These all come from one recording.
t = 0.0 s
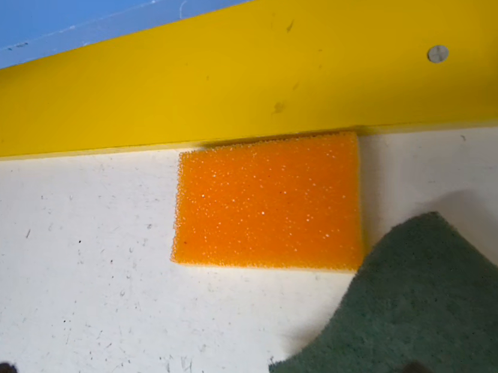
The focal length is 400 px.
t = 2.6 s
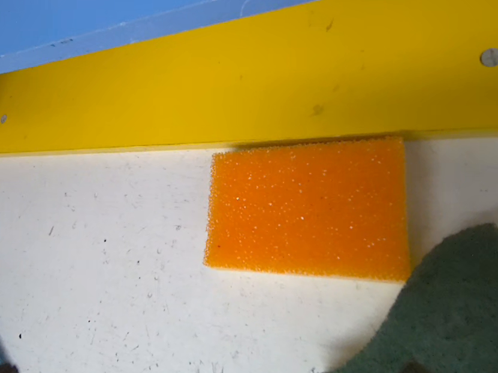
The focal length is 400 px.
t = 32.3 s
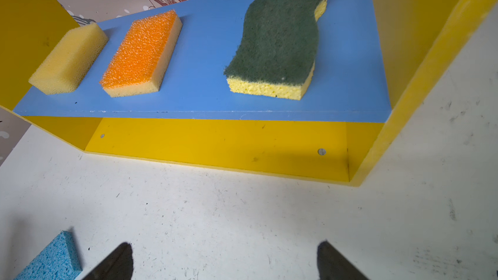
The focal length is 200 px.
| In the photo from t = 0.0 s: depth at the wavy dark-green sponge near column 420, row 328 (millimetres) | 177 |
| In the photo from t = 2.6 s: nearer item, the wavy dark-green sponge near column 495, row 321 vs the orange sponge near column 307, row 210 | wavy dark-green sponge |
